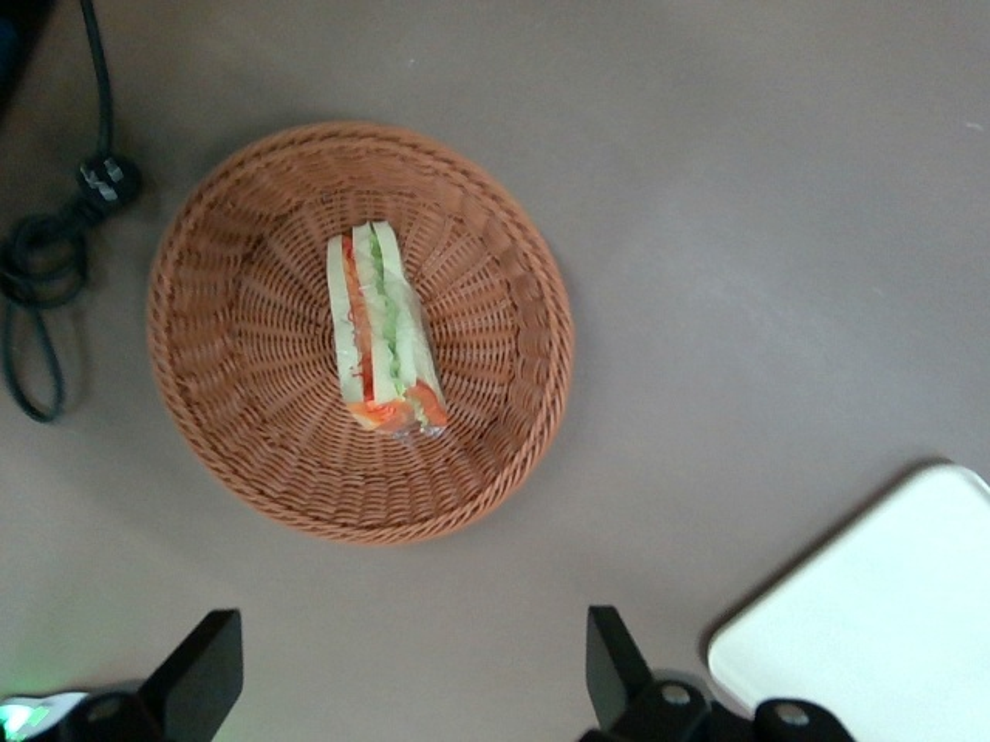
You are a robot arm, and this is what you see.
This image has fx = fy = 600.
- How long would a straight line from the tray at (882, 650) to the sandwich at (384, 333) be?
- around 19.3 inches
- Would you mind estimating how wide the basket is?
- around 11.3 inches
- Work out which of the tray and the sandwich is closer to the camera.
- the sandwich
